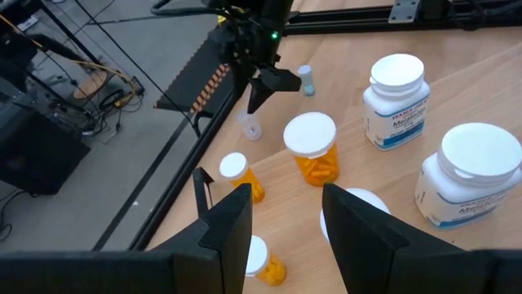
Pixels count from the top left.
- How wide do my fingers need to spread to hold the white cap at (311, 130)? Measure in millimetres. Roughly is fine.
- 44 millimetres
- From this vantage point, how far off is the white cap at (311, 130)? Measure in millimetres. Roughly is fine.
- 227 millimetres
